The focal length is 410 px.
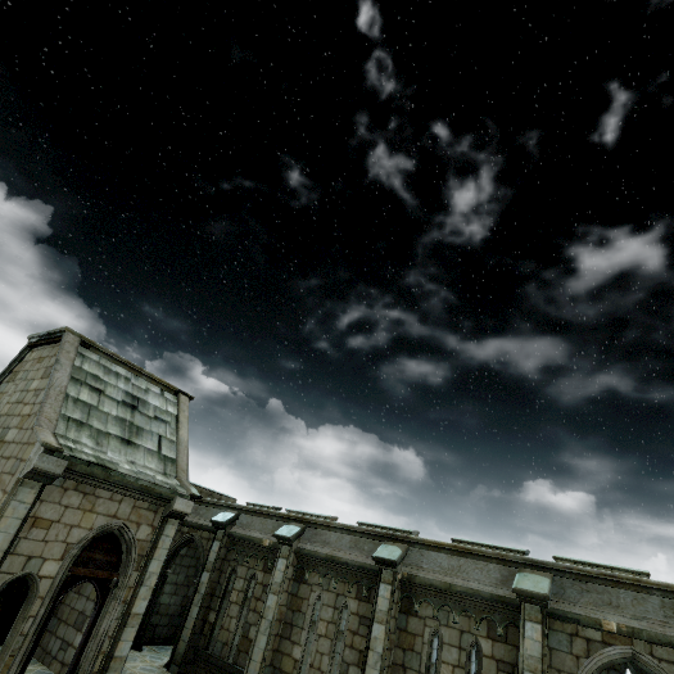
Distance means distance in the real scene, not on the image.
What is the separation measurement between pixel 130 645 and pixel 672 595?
12481 millimetres

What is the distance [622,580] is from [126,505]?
38.9ft

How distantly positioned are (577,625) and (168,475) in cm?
1098

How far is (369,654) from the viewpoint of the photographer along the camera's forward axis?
1036cm

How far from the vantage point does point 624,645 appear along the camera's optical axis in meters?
8.15

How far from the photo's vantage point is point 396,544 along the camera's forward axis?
11.6 meters

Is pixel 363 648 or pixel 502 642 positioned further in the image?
pixel 363 648

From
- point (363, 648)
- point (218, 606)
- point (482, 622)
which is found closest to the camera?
point (482, 622)

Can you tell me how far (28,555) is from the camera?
8.93 metres

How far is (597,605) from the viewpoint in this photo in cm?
880

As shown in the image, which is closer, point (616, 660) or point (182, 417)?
point (616, 660)

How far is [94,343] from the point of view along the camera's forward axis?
12.5m

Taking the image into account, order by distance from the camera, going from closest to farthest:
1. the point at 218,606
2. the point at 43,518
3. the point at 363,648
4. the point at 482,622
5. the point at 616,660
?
the point at 616,660 → the point at 43,518 → the point at 482,622 → the point at 363,648 → the point at 218,606

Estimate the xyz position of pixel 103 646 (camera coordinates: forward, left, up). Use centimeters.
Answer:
(983, 557, -742)

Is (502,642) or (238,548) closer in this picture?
(502,642)

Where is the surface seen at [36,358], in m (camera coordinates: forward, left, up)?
(12.47, 8.94, -0.69)

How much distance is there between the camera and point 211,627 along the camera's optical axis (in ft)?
44.7

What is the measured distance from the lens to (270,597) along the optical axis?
41.4 feet

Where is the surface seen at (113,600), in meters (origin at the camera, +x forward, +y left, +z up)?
(10.19, 5.51, -6.54)

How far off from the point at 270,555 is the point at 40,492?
748 centimetres

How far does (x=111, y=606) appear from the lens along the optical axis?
1012 centimetres

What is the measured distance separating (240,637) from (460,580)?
7.42 metres

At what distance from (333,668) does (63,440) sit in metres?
9.26
